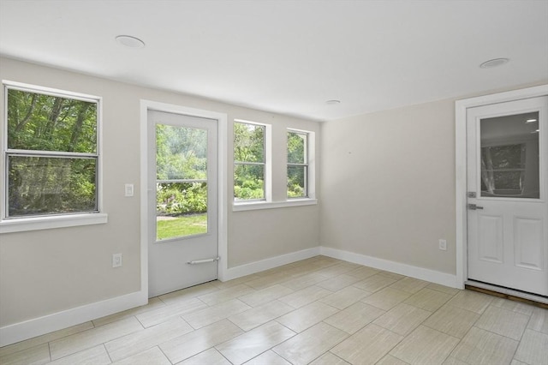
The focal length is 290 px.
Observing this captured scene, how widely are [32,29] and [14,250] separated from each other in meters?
1.72

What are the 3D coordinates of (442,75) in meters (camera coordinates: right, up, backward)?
(1.63, 1.03, -2.77)

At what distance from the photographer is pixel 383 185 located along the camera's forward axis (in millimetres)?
4152

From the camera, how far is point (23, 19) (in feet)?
5.83

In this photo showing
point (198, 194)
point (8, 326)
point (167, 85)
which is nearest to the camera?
point (8, 326)

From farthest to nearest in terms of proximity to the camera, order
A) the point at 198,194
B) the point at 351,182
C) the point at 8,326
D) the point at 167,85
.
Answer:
the point at 351,182
the point at 198,194
the point at 167,85
the point at 8,326

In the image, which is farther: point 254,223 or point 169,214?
point 254,223

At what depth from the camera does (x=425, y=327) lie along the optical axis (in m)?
2.53

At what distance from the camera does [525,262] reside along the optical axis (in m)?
3.09

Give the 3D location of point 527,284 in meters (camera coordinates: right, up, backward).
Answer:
(2.72, -1.09, -3.08)

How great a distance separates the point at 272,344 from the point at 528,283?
9.38 ft

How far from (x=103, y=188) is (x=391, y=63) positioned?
2.91 m

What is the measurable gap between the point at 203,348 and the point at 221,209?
1760mm

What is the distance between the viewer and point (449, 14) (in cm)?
174

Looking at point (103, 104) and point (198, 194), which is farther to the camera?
point (198, 194)

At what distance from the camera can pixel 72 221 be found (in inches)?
102

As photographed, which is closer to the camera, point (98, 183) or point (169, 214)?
point (98, 183)

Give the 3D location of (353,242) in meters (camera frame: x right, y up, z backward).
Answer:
(1.25, -0.96, -4.53)

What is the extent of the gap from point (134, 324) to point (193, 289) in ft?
2.87

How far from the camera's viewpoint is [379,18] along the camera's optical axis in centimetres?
178

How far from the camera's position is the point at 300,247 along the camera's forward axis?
15.4 feet

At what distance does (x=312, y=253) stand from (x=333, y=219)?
2.20 ft

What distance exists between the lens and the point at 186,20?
5.96 ft
